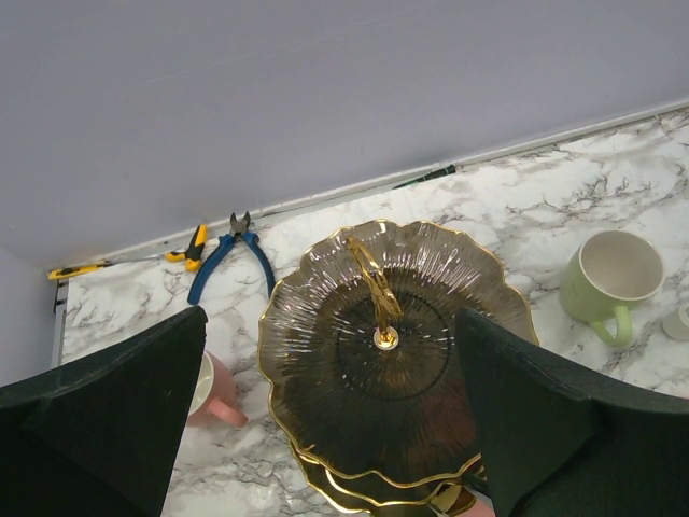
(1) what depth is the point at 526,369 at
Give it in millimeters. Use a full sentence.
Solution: The depth of the point at 526,369 is 90 millimeters.
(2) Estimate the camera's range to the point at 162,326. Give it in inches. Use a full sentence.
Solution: The camera is separated from the point at 162,326 by 4.8 inches.
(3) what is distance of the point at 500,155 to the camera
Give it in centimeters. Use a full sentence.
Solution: The camera is separated from the point at 500,155 by 63.3 centimeters.
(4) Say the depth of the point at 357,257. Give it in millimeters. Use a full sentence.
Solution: Measured from the camera, the point at 357,257 is 294 millimeters away.
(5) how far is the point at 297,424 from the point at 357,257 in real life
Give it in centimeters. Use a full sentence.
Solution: The real-world distance between the point at 357,257 and the point at 297,424 is approximately 11.6 centimeters.
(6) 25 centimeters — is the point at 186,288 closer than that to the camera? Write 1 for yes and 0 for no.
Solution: 0
